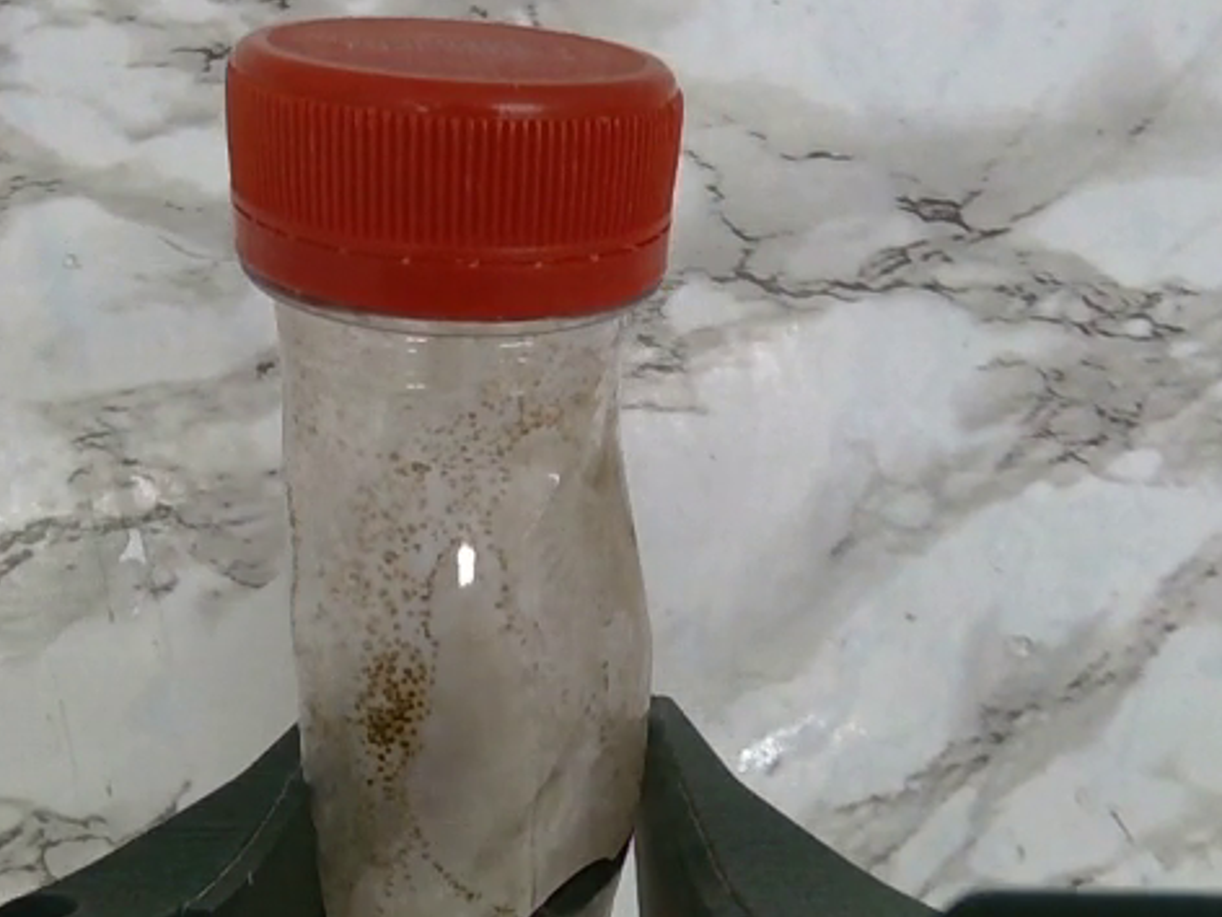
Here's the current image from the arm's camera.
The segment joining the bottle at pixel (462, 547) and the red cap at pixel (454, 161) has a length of 0.034 meters.
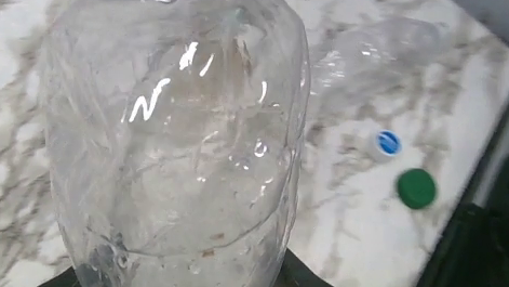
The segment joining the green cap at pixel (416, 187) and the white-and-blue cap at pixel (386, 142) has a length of 0.054 meters.
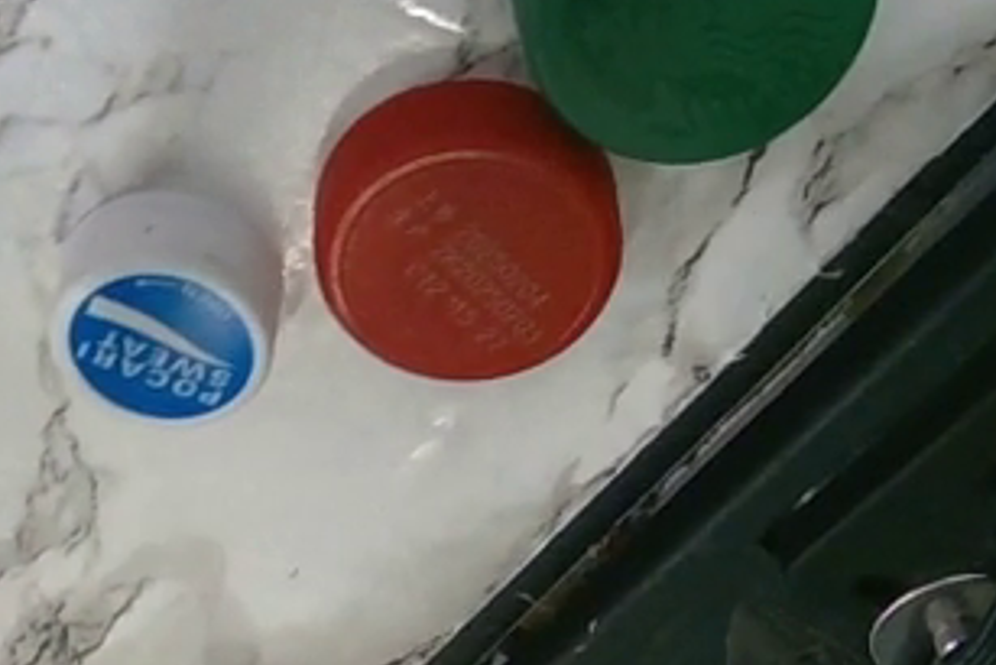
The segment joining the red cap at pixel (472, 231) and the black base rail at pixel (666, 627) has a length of 0.104 meters.
